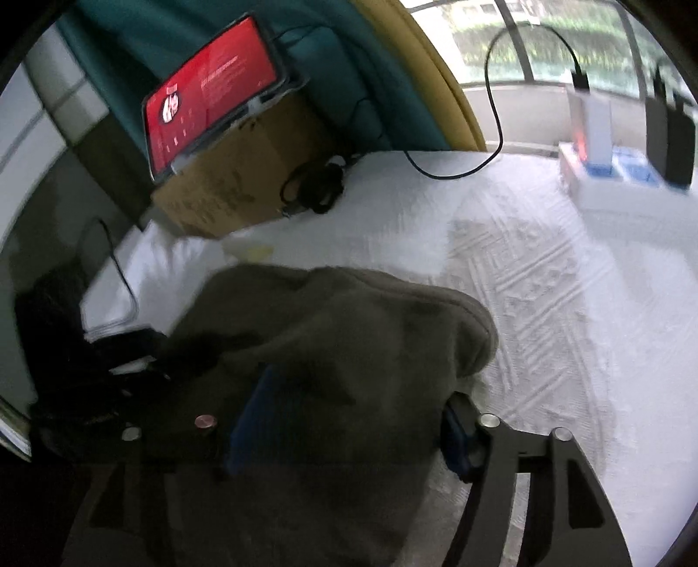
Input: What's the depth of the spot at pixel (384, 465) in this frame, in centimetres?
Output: 8.9 centimetres
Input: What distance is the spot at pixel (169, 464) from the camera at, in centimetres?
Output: 5.6 centimetres
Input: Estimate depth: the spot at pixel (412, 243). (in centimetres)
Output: 19.3 centimetres
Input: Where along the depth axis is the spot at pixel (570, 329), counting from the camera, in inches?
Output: 4.0 inches
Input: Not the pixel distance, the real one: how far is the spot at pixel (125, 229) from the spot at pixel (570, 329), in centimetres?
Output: 59.7 centimetres
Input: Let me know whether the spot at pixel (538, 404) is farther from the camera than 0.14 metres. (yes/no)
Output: No
